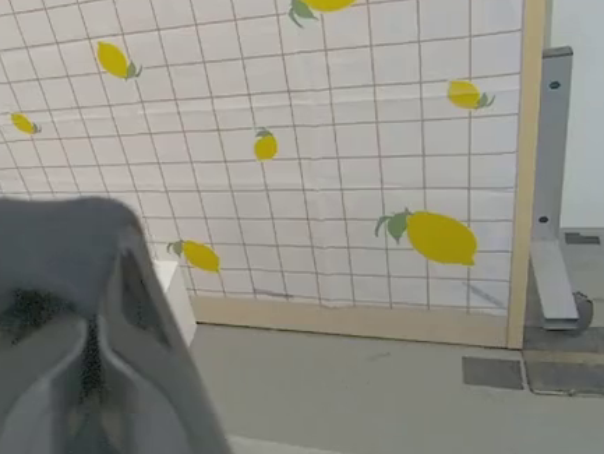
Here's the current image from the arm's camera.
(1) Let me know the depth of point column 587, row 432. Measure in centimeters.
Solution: 98.1 centimeters
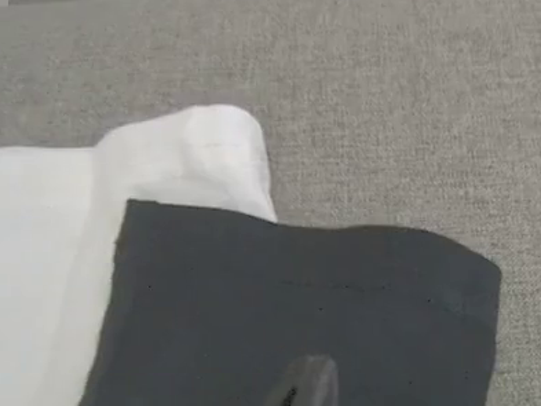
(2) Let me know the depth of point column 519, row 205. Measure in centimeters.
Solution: 17.7 centimeters
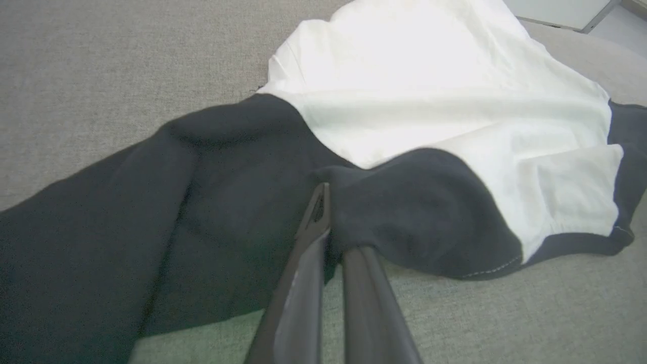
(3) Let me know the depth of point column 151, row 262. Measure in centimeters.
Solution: 11.5 centimeters
